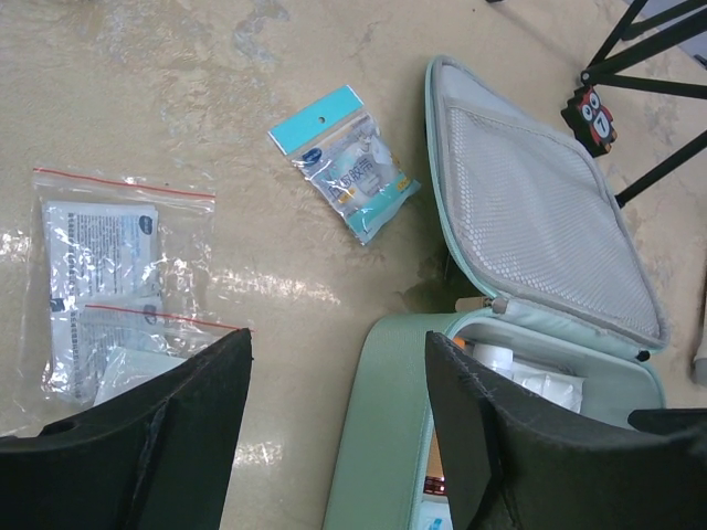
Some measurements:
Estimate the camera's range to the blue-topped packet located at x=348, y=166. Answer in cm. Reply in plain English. Close to 30.0 centimeters.
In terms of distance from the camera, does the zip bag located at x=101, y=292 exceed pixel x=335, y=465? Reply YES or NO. NO
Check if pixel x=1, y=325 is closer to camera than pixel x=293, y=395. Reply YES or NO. YES
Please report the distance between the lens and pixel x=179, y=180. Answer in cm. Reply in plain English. Pixel x=179, y=180 sits about 25.0 centimeters away.
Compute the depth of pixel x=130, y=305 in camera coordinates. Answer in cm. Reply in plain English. Pixel x=130, y=305 sits about 22.3 centimeters away.
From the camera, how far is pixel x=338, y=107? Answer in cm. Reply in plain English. 31.1 centimeters.
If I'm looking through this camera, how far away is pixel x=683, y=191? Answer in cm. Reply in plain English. It's about 59.3 centimeters away.
